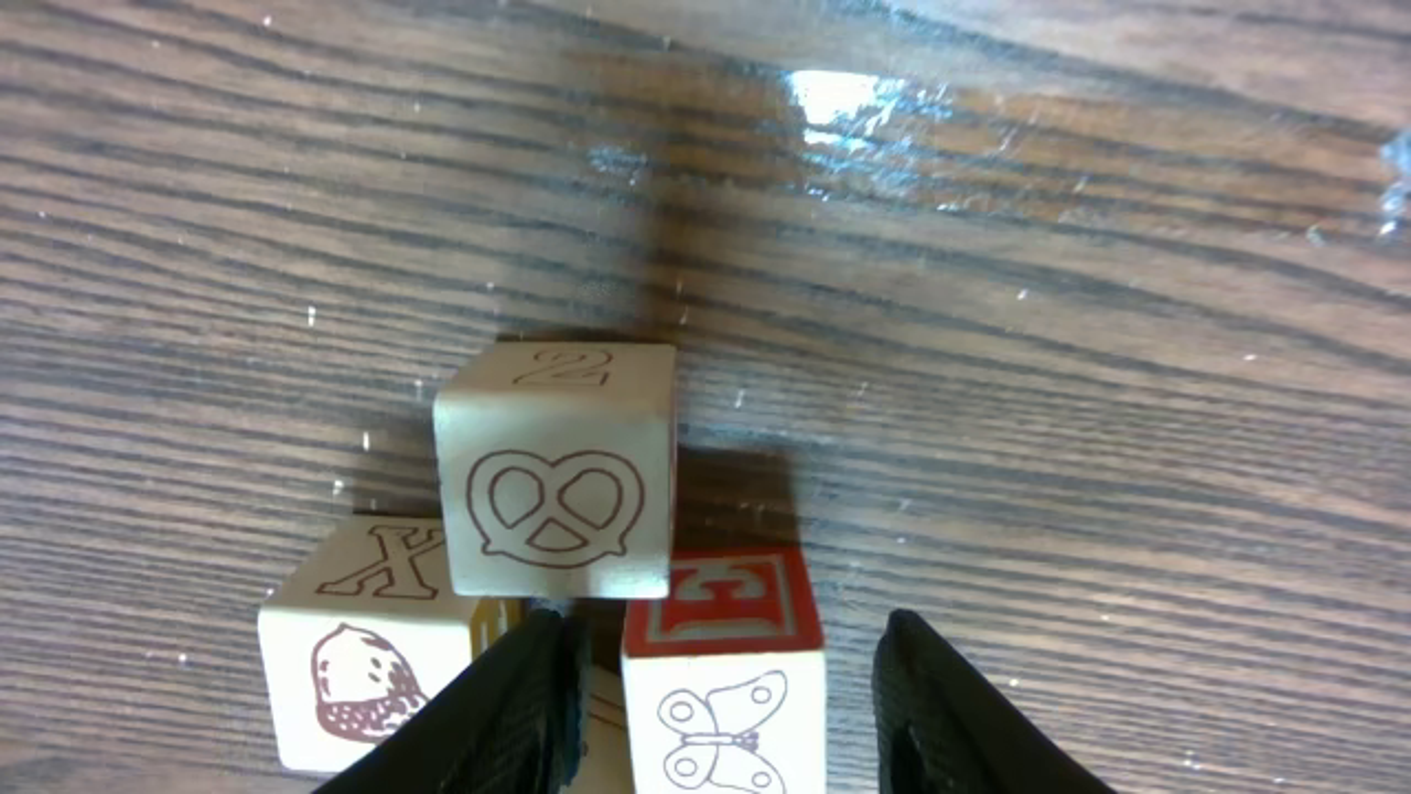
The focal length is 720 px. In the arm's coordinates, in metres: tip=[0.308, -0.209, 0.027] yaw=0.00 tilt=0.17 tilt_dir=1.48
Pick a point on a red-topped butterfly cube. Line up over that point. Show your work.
Red-topped butterfly cube: at (722, 642)
Where the gripper would land: (700, 593)
Error right in the image: about 0.003 m
Error up in the image: about -0.004 m
Image right, in the arm's axes = (cos(yaw), sin(yaw)) = (cos(0.00), sin(0.00)) = (1.000, 0.000)
Image up, in the arm's axes = (-sin(yaw), cos(yaw)) = (0.000, 1.000)
Move = error right * image right + error up * image up = 0.003 * (1.000, 0.000) + (-0.004) * (0.000, 1.000) = (0.003, -0.004) m
Goal = tip + move = (0.308, -0.209) + (0.003, -0.004) = (0.311, -0.213) m
Distance to move = sqrt(0.003^2 + (-0.004)^2) = 0.005 m
Lined up before moving (within 0.02 m)? 0.005 < 0.02, so yes
